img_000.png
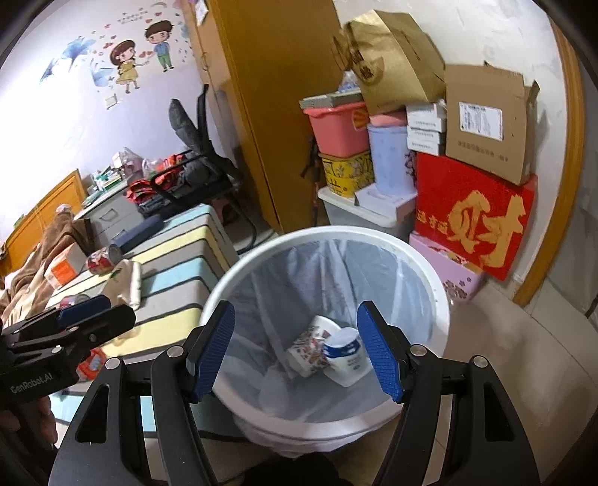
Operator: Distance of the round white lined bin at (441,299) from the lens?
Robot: Estimated at 165 millimeters.
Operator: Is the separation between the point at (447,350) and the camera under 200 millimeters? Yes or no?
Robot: no
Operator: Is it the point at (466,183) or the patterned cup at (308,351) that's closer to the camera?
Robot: The patterned cup at (308,351), I think.
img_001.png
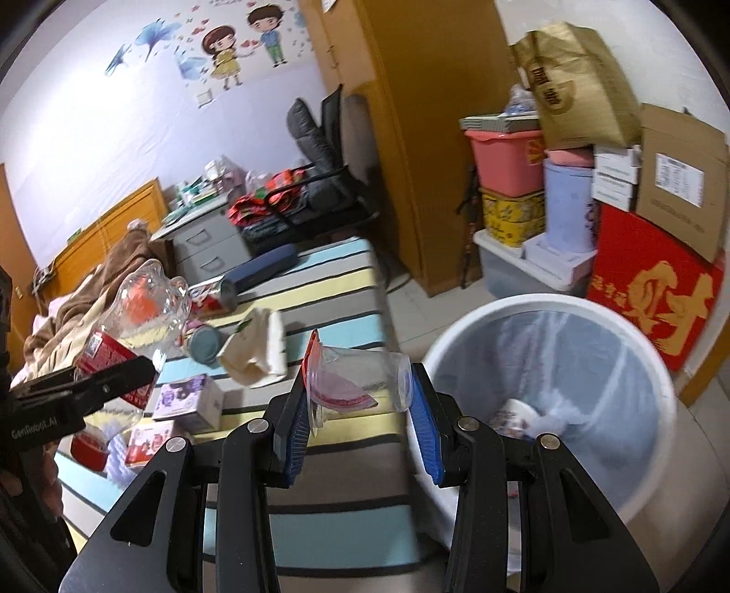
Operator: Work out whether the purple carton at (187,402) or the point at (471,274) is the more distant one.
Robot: The point at (471,274).
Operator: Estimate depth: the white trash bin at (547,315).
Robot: Estimated at 243 millimeters.
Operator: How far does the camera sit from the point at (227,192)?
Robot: It's roughly 1072 millimeters from the lens.
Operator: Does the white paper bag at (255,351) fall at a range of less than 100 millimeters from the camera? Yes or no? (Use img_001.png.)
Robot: no
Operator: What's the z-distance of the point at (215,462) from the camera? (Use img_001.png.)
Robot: I'd estimate 63 millimeters.
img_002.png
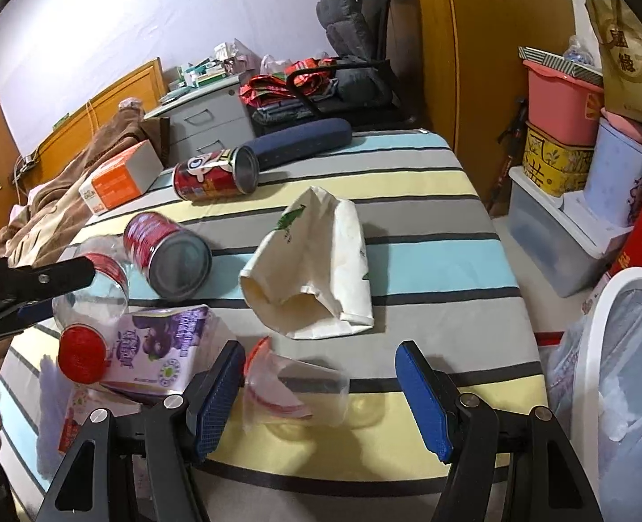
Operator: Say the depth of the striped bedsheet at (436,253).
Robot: Somewhere near 172 millimeters.
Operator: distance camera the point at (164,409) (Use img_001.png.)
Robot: Close to 219 millimeters.
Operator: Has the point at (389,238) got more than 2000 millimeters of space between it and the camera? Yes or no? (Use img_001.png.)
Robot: no
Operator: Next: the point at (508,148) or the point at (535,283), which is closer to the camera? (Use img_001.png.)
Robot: The point at (508,148) is closest.
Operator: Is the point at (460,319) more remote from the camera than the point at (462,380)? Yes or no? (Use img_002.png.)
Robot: yes
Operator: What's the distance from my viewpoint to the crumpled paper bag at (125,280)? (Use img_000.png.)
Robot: It's roughly 288 millimeters from the lens.
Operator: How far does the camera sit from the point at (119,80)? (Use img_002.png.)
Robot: Its depth is about 889 millimeters.
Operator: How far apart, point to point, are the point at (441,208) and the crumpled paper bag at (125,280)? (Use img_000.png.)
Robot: Estimated: 810 millimeters.
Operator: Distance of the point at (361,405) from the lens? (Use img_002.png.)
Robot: Roughly 116 millimeters.
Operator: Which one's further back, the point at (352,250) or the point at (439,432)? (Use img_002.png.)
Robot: That's the point at (352,250).
